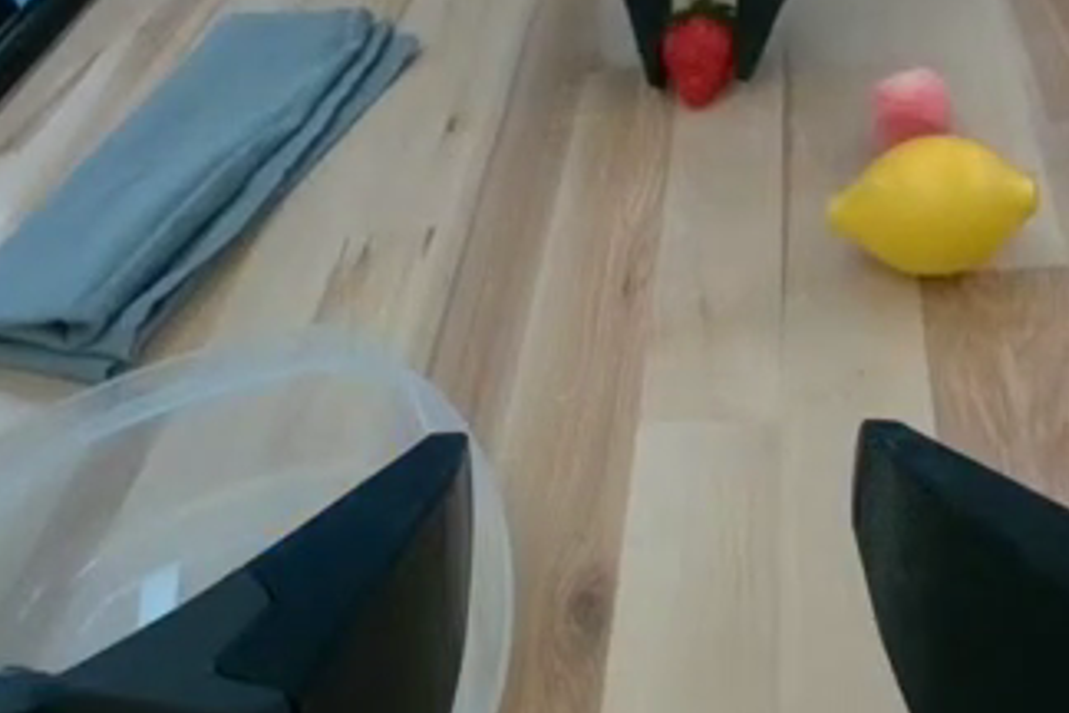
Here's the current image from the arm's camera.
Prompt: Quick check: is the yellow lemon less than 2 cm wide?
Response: No

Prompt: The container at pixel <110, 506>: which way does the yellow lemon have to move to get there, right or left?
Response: Left

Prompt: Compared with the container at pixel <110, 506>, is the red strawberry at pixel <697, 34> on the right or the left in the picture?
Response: Right

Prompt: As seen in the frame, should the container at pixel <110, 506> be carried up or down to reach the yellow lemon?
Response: Up

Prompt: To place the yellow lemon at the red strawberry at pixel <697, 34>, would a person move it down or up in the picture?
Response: Up

